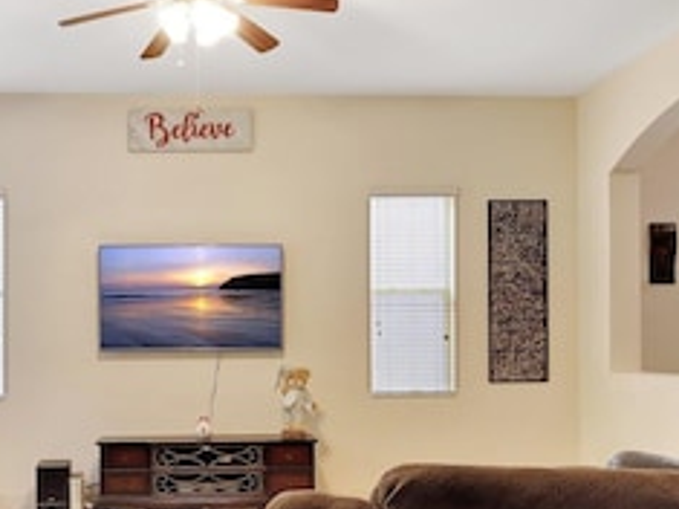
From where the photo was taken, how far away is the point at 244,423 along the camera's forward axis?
564 centimetres

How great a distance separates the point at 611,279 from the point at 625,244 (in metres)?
0.24

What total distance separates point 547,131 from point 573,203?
1.77ft

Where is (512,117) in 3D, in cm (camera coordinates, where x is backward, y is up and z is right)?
(-622, 92, 116)

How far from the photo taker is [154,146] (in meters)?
5.74

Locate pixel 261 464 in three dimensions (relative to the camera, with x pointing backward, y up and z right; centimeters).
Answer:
(-529, -139, -52)

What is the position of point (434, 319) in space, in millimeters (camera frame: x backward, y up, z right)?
(-5972, -487, 638)

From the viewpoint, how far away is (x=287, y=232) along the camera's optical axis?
19.2 ft

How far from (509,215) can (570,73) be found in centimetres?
98

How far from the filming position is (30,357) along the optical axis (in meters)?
5.44

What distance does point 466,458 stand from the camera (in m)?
5.92

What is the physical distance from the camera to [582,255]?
6.09m

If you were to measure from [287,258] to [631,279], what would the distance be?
2.24 m

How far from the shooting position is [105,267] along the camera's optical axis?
18.2 ft

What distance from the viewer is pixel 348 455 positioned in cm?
573

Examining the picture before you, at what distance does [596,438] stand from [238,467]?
2.44 m

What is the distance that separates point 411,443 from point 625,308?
1.65 metres

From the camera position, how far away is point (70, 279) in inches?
218
